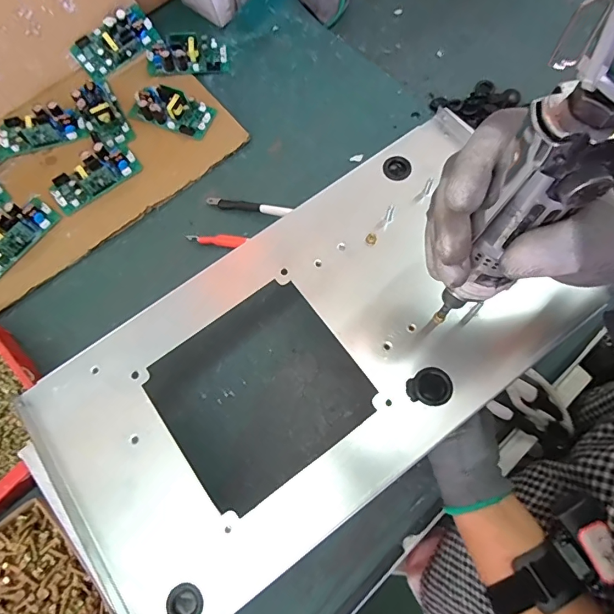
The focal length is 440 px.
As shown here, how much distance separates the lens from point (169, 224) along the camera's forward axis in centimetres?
57.2

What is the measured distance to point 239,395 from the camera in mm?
499

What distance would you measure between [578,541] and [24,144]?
0.76 meters

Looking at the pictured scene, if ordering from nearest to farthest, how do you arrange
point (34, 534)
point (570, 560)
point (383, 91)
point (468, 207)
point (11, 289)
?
point (468, 207)
point (570, 560)
point (34, 534)
point (11, 289)
point (383, 91)

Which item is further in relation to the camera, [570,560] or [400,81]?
[400,81]

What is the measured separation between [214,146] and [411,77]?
29.8cm

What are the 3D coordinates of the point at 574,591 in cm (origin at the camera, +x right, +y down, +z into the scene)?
(18.3, 19.5, 30.0)

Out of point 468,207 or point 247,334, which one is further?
point 247,334

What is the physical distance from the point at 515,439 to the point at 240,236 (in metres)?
0.41

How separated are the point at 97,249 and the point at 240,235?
7.43 inches

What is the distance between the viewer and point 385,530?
0.45 metres

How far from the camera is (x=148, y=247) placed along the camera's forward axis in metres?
0.56

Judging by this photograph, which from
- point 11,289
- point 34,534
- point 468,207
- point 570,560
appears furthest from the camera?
point 11,289

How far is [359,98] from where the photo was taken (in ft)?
2.04

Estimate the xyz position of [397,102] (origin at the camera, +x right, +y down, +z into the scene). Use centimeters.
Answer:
(12.7, -28.5, 61.2)

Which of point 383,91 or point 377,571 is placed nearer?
point 377,571

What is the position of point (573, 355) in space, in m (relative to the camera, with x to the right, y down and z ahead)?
(0.280, 0.051, 0.460)

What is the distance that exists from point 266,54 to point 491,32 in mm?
348

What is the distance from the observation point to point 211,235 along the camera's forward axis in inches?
21.92

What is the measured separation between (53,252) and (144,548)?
0.40 metres

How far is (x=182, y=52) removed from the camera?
0.63 metres

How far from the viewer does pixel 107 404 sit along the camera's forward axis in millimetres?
346

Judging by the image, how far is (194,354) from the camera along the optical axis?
1.658ft
